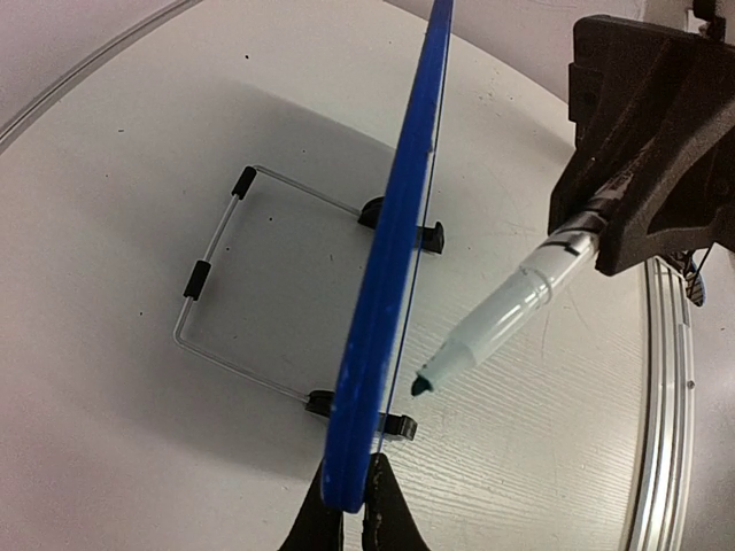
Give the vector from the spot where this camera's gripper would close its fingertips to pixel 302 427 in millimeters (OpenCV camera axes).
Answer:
(-36, 52, 146)

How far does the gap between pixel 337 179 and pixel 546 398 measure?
0.876 ft

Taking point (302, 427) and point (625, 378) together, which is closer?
point (302, 427)

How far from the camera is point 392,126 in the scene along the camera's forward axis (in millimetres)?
391

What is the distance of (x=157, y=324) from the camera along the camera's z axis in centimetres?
24.2

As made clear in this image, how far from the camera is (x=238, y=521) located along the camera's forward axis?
0.200 meters

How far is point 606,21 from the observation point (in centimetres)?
9.5

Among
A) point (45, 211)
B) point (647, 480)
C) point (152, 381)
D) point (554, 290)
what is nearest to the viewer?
point (554, 290)

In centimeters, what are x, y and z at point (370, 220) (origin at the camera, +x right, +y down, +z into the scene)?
(1.0, -3.9, 32.3)

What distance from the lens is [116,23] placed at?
0.356 meters

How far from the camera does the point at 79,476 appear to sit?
0.180m

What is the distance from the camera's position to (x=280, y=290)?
0.278 meters

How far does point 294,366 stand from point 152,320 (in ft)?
0.341

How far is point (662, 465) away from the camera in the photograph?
29.4 centimetres

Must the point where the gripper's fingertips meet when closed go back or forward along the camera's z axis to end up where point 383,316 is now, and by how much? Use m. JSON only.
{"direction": "back", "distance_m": 0.044}

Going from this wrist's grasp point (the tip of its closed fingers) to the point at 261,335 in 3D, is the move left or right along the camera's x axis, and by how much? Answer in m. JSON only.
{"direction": "left", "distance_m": 0.066}

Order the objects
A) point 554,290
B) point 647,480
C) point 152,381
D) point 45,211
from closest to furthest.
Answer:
point 554,290 → point 152,381 → point 45,211 → point 647,480

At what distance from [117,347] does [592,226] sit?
0.878ft

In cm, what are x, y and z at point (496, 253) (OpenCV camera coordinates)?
(13.2, -1.5, 35.5)

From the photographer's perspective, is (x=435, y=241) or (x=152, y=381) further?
(x=435, y=241)

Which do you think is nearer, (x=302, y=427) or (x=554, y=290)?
(x=554, y=290)

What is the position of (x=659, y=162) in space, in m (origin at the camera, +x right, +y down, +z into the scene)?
(0.067, -0.024, 0.067)

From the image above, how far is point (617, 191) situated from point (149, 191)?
1.021ft

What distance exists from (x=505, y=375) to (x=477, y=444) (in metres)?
0.064

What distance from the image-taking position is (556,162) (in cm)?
46.3

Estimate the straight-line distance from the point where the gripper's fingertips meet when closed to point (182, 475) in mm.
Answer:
173

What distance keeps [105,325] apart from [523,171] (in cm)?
44.7
